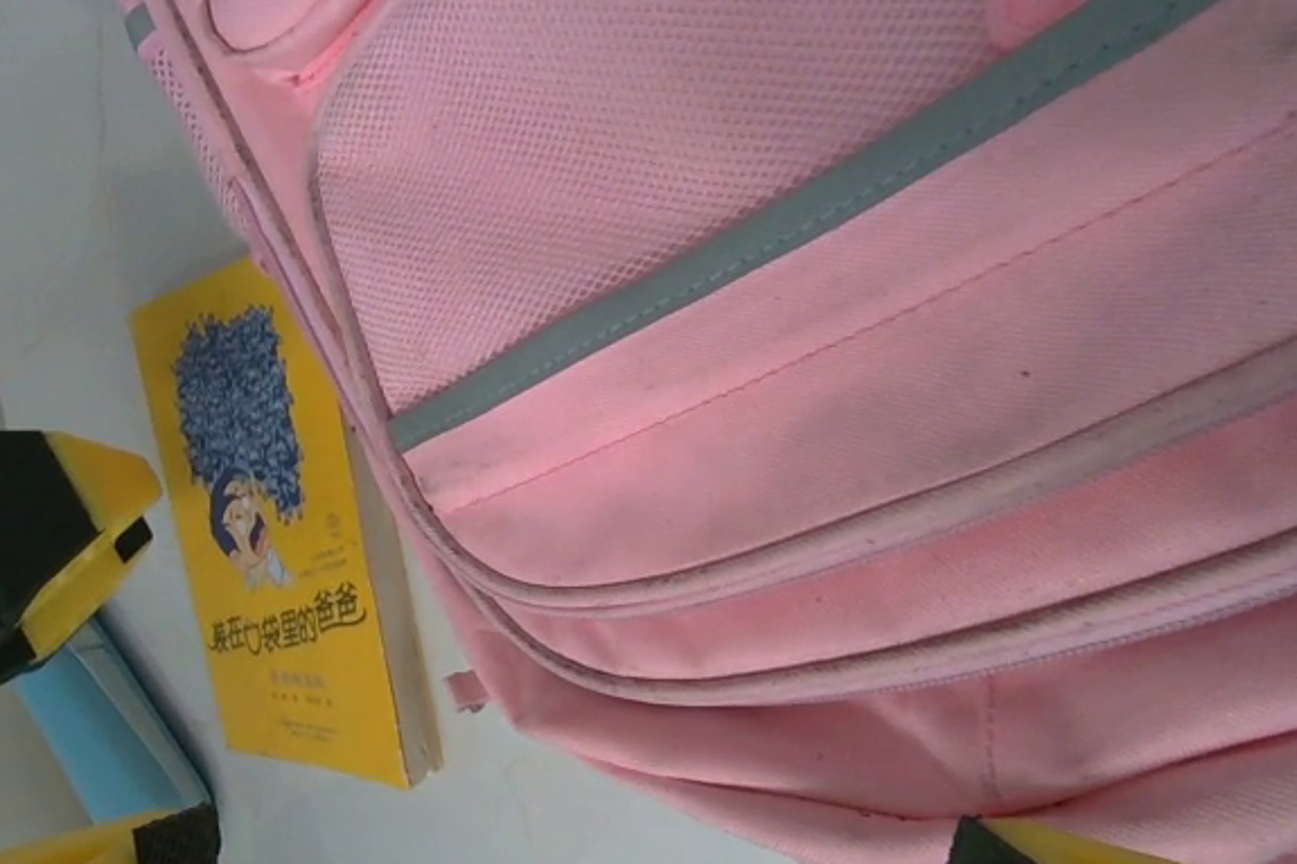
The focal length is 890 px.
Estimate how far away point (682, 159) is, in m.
0.163
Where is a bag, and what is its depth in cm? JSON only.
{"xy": [813, 362], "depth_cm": 15.5}
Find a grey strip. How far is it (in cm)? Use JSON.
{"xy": [1108, 32], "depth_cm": 11.8}
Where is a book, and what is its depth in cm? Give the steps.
Position in the image: (283, 517)
Opposite edges: (224, 269), (342, 769)
Size in pixels = √((342 − 224)² + (769 − 269)²) = 514 px
Real size ≈ 20.9 cm
Distance from the camera = focal length × real size ÷ size in pixels = 890 × 20.9 ÷ 514 = 36.2 cm
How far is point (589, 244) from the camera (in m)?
0.181
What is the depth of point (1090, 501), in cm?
13.9
